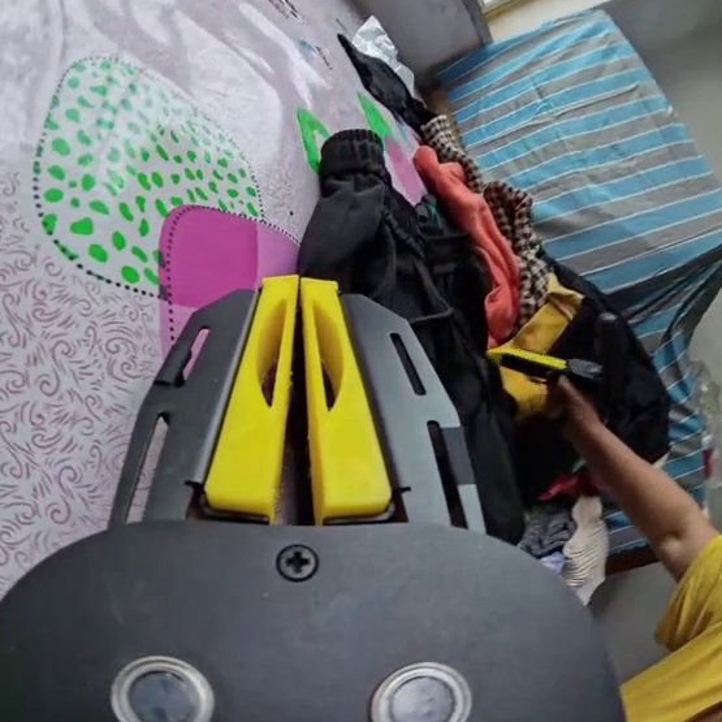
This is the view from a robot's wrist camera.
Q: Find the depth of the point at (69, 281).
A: Approximately 0.116 meters.
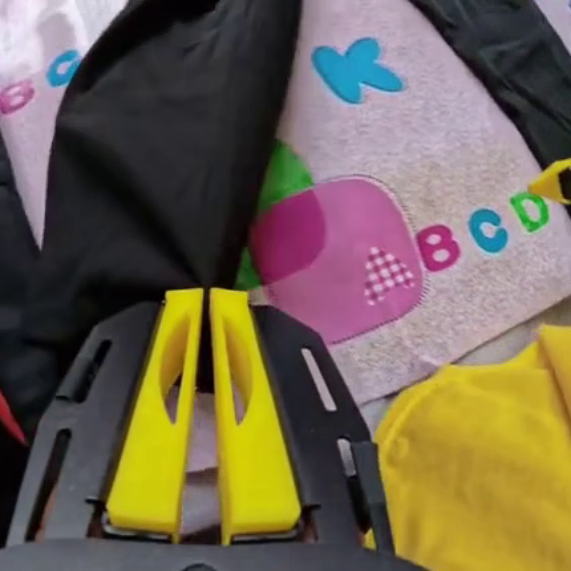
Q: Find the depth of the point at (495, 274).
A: Approximately 0.351 meters.
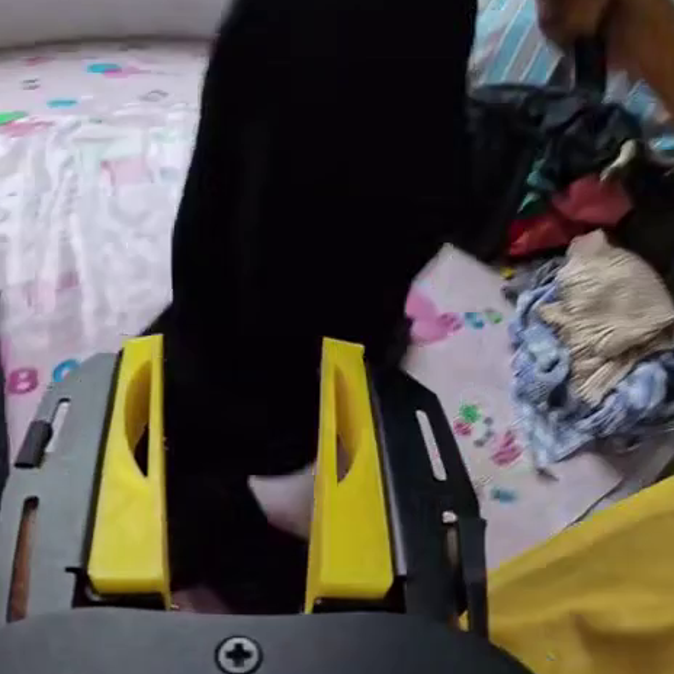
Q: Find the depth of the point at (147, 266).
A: Approximately 0.638 meters.
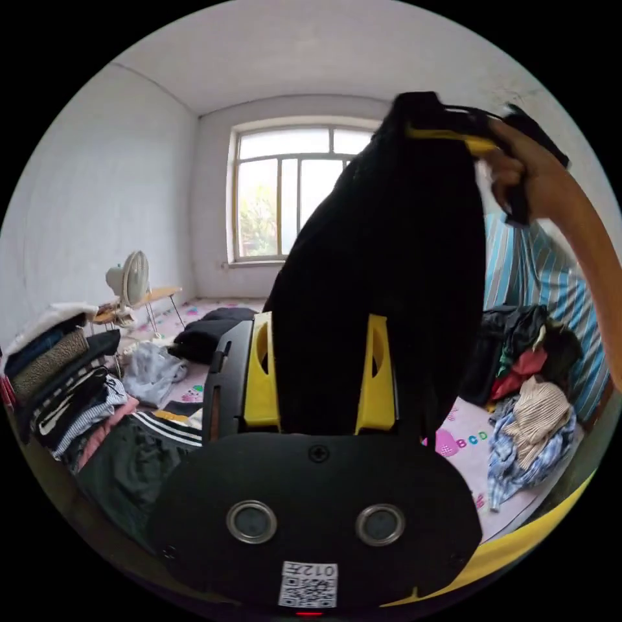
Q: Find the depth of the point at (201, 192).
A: Approximately 1.774 meters.
